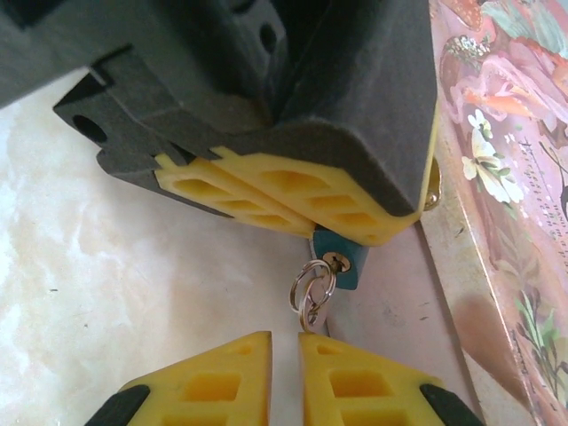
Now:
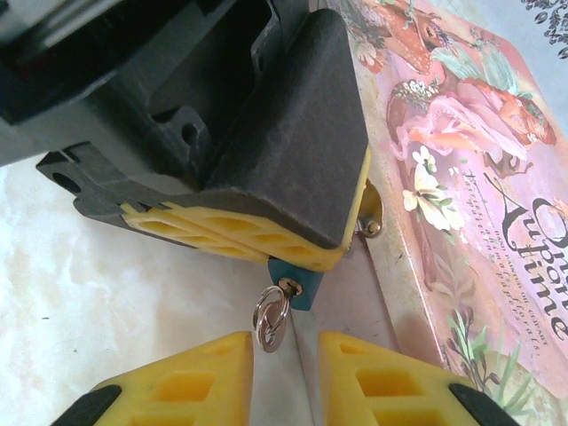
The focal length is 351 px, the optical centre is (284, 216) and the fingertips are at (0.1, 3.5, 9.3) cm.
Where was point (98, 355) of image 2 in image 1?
[111, 330]
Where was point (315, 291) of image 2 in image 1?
[362, 268]
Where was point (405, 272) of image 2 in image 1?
[466, 248]
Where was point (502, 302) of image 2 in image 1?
[566, 283]
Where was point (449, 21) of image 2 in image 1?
out of view
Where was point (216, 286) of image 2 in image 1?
[235, 259]
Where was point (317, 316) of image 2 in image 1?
[352, 297]
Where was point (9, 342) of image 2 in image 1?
[15, 314]
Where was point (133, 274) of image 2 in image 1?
[147, 245]
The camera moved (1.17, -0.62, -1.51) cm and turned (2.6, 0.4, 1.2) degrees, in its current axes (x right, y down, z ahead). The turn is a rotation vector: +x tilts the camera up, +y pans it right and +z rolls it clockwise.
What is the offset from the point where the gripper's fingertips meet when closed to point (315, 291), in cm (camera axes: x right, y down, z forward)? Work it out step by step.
Same point in image 1: (362, 268)
Lens distortion: small
Corrected for the turn = (362, 268) rotated by (-2.6, -0.4, -1.2) degrees = (361, 283)
Shift in x = 361 - 315 = 46 px
Pixels from centre = 361 - 284 = 77 px
Depth = (focal length · move right - pixels from centre · move ahead) / shift = (351 · 1.17 - 77 · (-1.51)) / 46 = (410.67 - (-116.27)) / 46 = 526.94 / 46 = 11.5 cm
Right of the camera = (x - centre x) · depth / focal length = (315 - 284) · 11.5 / 351 = 1.0 cm
Down from the camera = (y - centre y) · depth / focal length = (291 - 216) · 11.5 / 351 = 2.5 cm
From the fingertips = (right, down, depth) - fingertips = (1.0, 2.5, 11.5) - (0.1, 3.5, 9.3) = (0.9, -1.0, 2.2) cm
Between the fingers? no
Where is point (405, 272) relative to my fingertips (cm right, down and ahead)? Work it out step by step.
Same point in image 1: (466, 248)
Lens distortion: small
Corrected for the turn = (466, 248) rotated by (-2.6, -0.4, -1.2) degrees = (465, 260)
Shift in x = 465 - 405 = 60 px
Pixels from centre = 465 - 284 = 181 px
Depth = (focal length · move right - pixels from centre · move ahead) / shift = (351 · 1.17 - 181 · (-1.51)) / 60 = (410.67 - (-273.31)) / 60 = 683.98 / 60 = 11.4 cm
Right of the camera = (x - centre x) · depth / focal length = (405 - 284) · 11.4 / 351 = 3.9 cm
Down from the camera = (y - centre y) · depth / focal length = (272 - 216) · 11.4 / 351 = 1.8 cm
From the fingertips = (right, down, depth) - fingertips = (3.9, 1.8, 11.4) - (0.1, 3.5, 9.3) = (3.8, -1.7, 2.1) cm
Between the fingers? no
